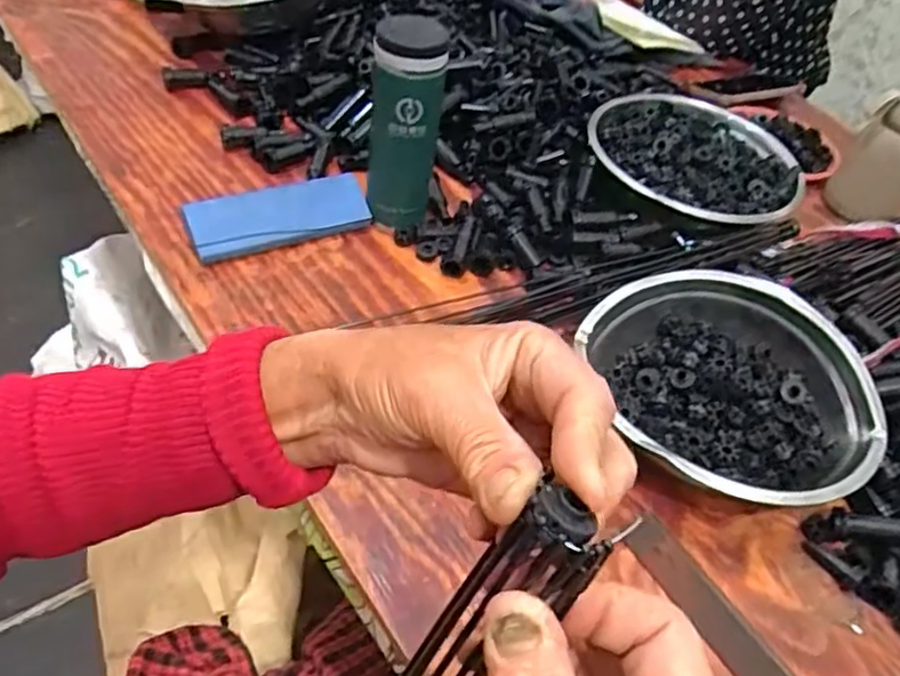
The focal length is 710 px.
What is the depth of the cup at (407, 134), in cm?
61.8
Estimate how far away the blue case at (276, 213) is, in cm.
64.6
